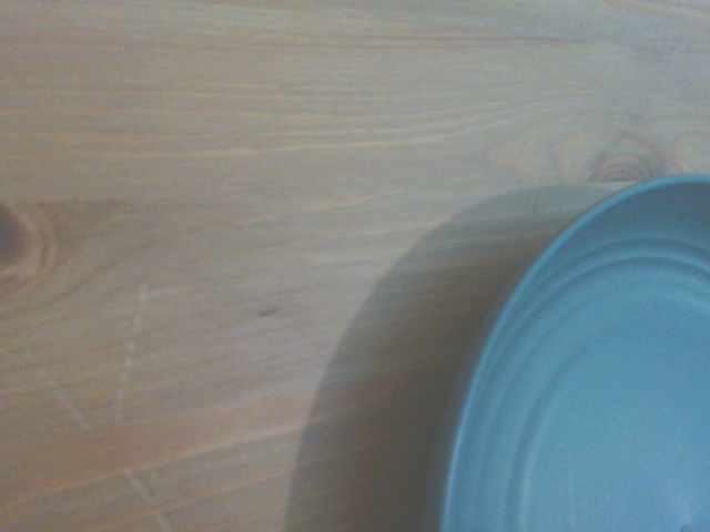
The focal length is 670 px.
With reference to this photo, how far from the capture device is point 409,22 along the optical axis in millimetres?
184

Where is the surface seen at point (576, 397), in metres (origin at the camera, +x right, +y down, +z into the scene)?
(0.060, 0.033, 0.181)

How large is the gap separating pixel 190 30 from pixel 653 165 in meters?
0.15

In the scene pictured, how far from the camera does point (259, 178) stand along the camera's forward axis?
15.6 centimetres

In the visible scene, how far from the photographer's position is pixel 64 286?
0.439 ft

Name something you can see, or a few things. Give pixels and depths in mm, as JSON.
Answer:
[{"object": "plate", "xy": [599, 378], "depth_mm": 186}]

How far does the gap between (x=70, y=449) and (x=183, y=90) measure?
8.0 cm

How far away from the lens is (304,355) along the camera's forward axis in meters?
0.15

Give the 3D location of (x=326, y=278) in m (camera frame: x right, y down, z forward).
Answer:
(-0.006, 0.001, 0.160)

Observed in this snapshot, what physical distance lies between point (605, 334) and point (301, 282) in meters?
0.09

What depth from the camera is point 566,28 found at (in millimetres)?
212

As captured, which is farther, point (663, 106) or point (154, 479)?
point (663, 106)

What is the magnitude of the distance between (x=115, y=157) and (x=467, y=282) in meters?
0.09

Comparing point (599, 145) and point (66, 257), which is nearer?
point (66, 257)

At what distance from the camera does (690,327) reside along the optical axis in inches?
8.11

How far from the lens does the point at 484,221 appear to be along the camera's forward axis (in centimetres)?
18.5

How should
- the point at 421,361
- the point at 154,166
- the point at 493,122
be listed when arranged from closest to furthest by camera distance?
the point at 154,166, the point at 421,361, the point at 493,122

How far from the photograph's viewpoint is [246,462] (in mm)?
144
